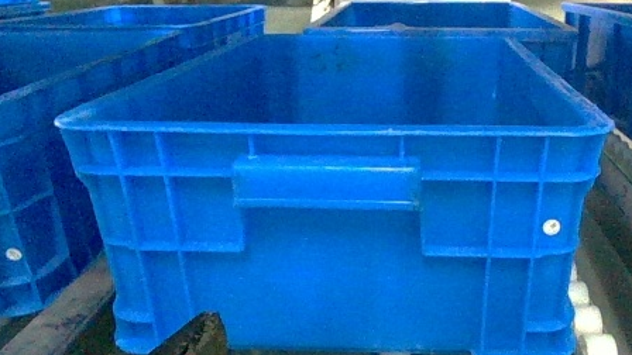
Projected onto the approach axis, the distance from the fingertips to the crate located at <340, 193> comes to 19 centimeters.
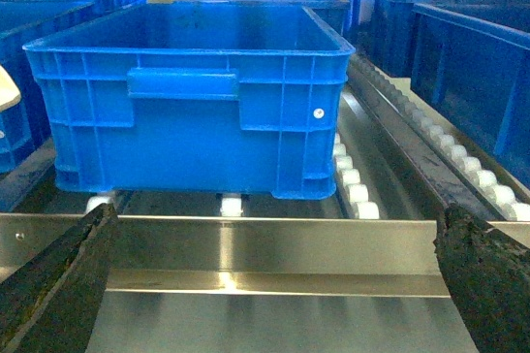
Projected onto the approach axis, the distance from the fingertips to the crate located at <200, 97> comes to 25 centimeters.
